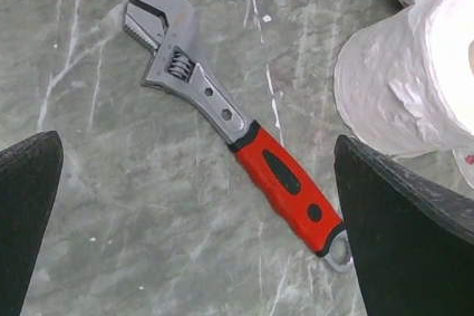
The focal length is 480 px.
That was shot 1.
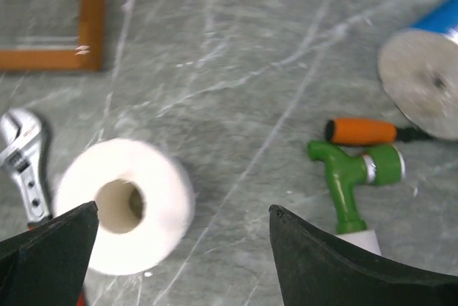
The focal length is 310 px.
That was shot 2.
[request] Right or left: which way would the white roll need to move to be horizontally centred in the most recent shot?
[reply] right
